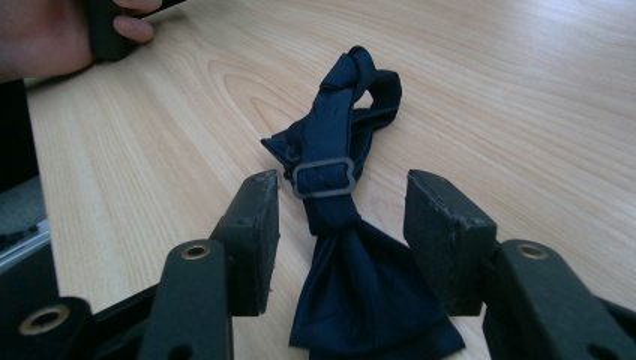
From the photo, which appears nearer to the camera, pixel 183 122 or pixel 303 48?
pixel 183 122

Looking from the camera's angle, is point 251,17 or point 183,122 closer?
point 183,122

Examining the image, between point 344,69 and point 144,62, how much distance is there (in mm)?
209

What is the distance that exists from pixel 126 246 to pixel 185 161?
53 millimetres

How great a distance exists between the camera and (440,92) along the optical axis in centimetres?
18.1

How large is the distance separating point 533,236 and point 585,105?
8.6 cm

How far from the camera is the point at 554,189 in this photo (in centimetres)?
13.1

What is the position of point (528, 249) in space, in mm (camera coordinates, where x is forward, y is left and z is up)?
(64, -42, -14)

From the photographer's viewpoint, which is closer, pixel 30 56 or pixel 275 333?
pixel 275 333

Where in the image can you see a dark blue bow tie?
[338,225]

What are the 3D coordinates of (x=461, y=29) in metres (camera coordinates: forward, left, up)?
(0.221, -0.098, 0.103)

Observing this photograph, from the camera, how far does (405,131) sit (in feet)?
0.542

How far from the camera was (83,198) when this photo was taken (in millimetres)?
169

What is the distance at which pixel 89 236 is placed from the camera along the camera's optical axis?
0.496 feet

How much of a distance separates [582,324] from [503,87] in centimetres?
15.9

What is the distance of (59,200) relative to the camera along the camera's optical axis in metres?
0.171

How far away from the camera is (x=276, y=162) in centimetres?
16.5

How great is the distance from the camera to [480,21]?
0.224m
